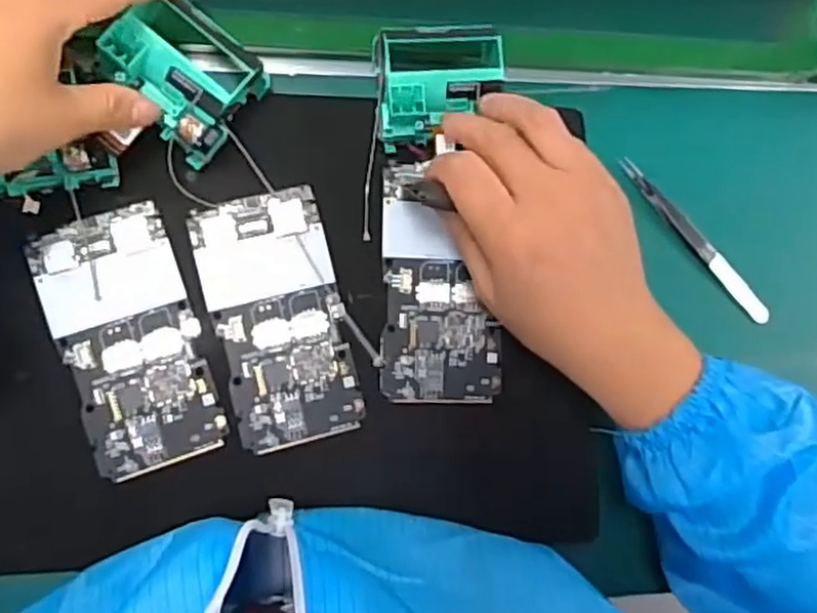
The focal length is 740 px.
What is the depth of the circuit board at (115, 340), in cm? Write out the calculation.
Opposite edges: (86, 217), (173, 465)
Actual span parallel to the image plane: about 13.2 cm
Span in pixels = sqrt((173 - 86)^2 + (465 - 217)^2) = 263 px
Distance = focal length * actual span / span in pixels = 740 * 13.2 / 263 = 37.1 cm
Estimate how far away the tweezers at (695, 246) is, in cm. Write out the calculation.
Opposite edges: (623, 157), (767, 323)
Actual span parallel to the image plane: about 12.9 cm
Span in pixels = sqrt((767 - 623)^2 + (323 - 157)^2) = 220 px
Distance = focal length * actual span / span in pixels = 740 * 12.9 / 220 = 43.4 cm
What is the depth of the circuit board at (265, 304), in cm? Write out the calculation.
Opposite edges: (246, 196), (308, 442)
Actual span parallel to the image plane: about 13.2 cm
Span in pixels = sqrt((308 - 246)^2 + (442 - 196)^2) = 254 px
Distance = focal length * actual span / span in pixels = 740 * 13.2 / 254 = 38.5 cm
